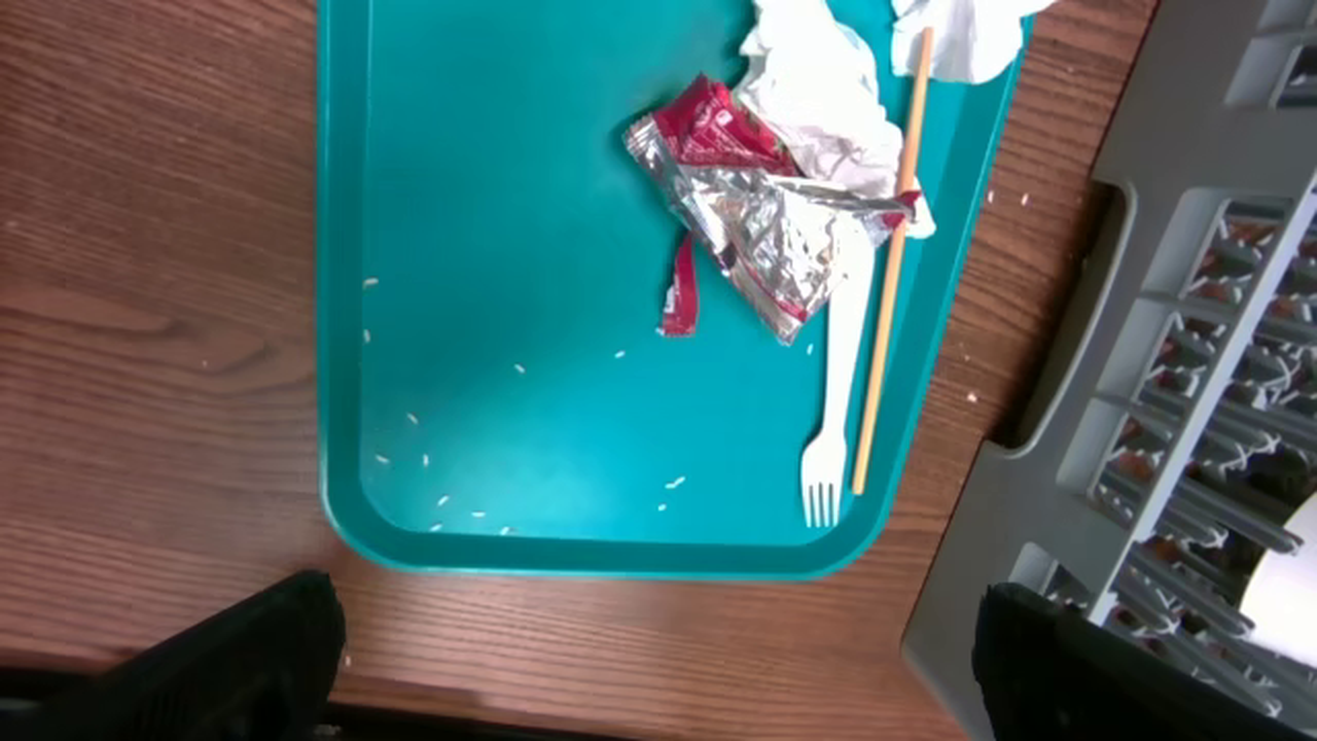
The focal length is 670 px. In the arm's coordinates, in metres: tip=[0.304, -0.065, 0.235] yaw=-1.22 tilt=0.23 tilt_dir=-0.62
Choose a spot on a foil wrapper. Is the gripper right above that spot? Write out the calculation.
Foil wrapper: at (785, 227)
Where the gripper would land: (562, 284)
Error right in the picture ≈ 0.094 m
Error up in the picture ≈ 0.030 m
Picture right, in the arm's axes = (cos(yaw), sin(yaw)) = (cos(-1.22), sin(-1.22)) = (0.344, -0.939)
Picture up, in the arm's axes = (-sin(yaw), cos(yaw)) = (0.939, 0.344)
Move = error right · picture right + error up · picture up = 0.094 · (0.344, -0.939) + 0.030 · (0.939, 0.344) = (0.061, -0.078) m
New position = tip + move = (0.304, -0.065) + (0.061, -0.078) = (0.365, -0.143) m
Distance to move = √(0.061² + (-0.078)²) = 0.099 m
Lined up (within 0.02 m)? 0.099 ≥ 0.02, so no
